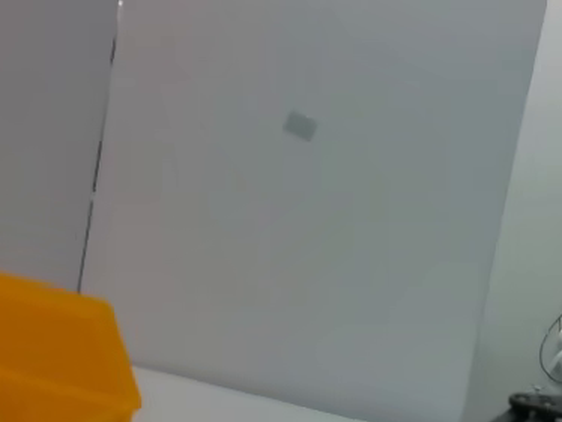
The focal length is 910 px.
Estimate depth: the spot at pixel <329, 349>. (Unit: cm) Roughly 87.0cm.
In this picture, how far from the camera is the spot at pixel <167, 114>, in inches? Somewhere near 35.8in.
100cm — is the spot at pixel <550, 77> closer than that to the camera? No.
